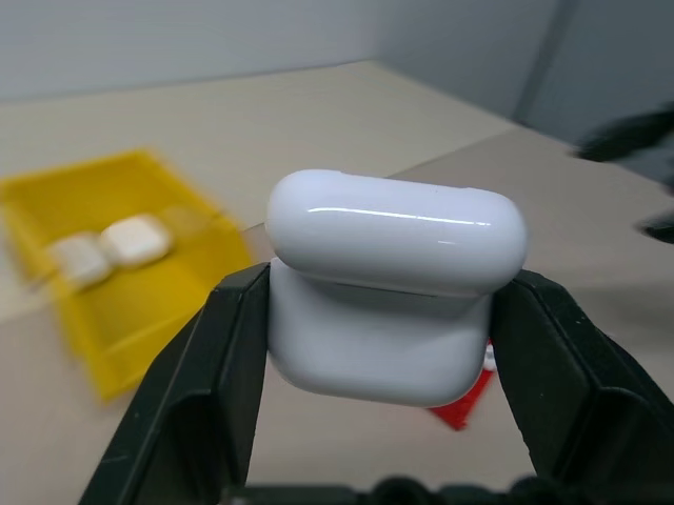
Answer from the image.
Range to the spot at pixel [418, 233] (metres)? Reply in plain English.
Roughly 0.073 m from the viewpoint.
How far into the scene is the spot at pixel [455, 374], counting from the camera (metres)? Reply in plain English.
0.088 m.
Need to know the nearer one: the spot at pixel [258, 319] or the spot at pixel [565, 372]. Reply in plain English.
The spot at pixel [565, 372] is closer.
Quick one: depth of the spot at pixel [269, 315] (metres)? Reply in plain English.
Approximately 0.093 m.
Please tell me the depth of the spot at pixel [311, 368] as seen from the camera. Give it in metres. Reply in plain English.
Approximately 0.089 m.
